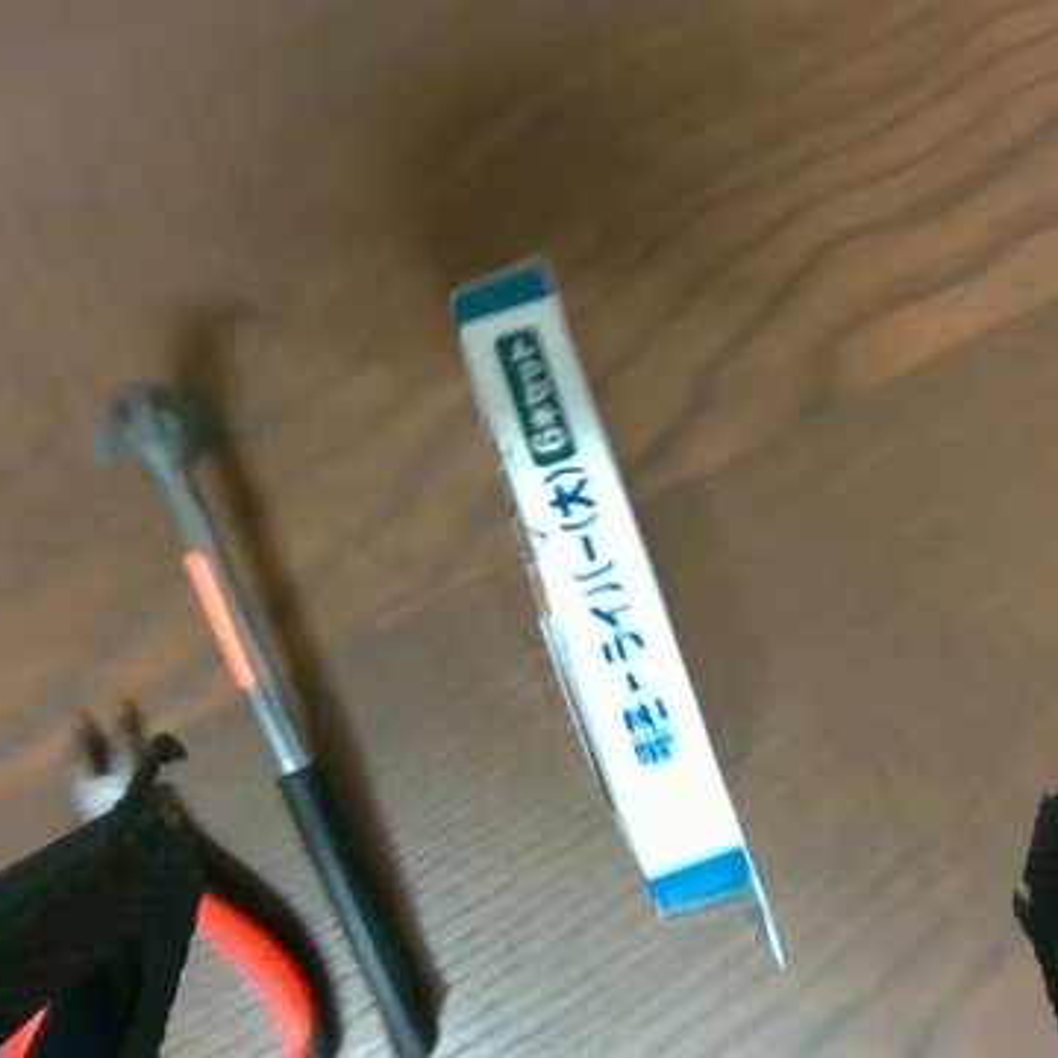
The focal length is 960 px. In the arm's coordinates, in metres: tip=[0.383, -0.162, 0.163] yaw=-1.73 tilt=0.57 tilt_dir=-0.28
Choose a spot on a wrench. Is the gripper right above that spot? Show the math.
Wrench: at (157, 427)
Where the gripper would land: (555, 734)
Offset right in the image ≈ -0.106 m
Offset up in the image ≈ 0.078 m
Image right, in the arm's axes = (cos(yaw), sin(yaw)) = (cos(-1.73), sin(-1.73)) = (-0.159, -0.987)
Image up, in the arm's axes = (-sin(yaw), cos(yaw)) = (0.987, -0.159)
Move = offset right * image right + offset up * image up = -0.106 * (-0.159, -0.987) + 0.078 * (0.987, -0.159) = (0.094, 0.092) m
New position = tip + move = (0.383, -0.162) + (0.094, 0.092) = (0.477, -0.070) m
Distance to move = sqrt(0.094^2 + 0.092^2) = 0.132 m
Lined up (within 0.02 m)? 0.132 >= 0.02, so no
